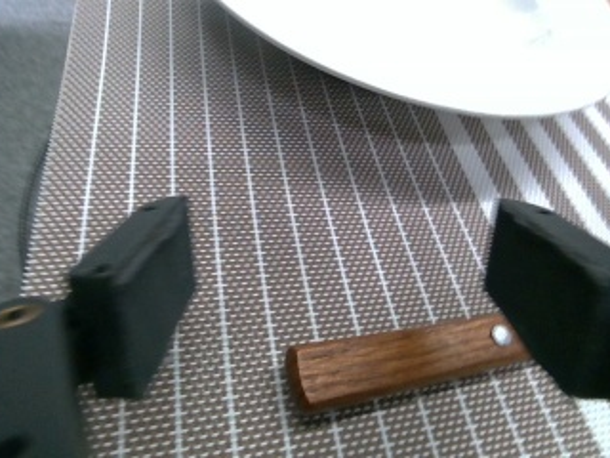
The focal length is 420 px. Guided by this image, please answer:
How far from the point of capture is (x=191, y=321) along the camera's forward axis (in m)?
0.11

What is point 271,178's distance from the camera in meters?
0.15

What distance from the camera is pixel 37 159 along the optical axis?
0.81 meters

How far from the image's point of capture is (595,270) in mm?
66

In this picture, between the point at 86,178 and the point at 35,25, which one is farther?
the point at 35,25

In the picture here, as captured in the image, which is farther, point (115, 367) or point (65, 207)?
point (65, 207)

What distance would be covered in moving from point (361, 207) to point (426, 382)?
6.4 centimetres

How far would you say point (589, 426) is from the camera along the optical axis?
0.12m

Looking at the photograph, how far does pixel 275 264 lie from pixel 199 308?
0.086 ft

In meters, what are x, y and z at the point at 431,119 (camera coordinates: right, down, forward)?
(0.057, -0.049, 0.184)

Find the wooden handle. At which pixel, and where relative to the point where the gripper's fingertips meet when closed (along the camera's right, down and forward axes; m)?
[397, 361], offset (0.011, 0.032, -0.006)

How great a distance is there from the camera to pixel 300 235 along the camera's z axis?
13.6 centimetres

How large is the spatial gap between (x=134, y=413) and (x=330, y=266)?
6.7 cm

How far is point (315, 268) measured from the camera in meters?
0.13

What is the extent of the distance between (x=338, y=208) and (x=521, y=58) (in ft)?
0.42

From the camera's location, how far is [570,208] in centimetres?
16.9

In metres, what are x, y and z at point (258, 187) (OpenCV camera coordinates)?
(-0.016, -0.014, 0.144)

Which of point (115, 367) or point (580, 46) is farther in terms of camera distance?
point (580, 46)
